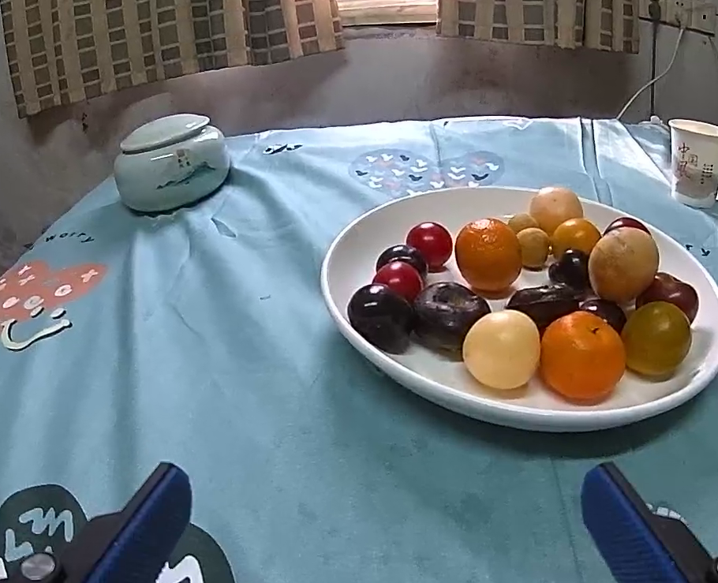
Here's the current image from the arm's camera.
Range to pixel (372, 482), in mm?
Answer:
Approximately 204 mm
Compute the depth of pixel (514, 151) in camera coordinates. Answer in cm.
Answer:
Approximately 54.8 cm
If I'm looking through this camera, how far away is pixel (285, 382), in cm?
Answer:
Approximately 26.3 cm
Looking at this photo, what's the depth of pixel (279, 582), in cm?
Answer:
Approximately 16.4 cm
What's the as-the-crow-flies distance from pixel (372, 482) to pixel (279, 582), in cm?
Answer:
Approximately 6.2 cm
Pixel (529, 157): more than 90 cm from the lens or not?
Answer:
No
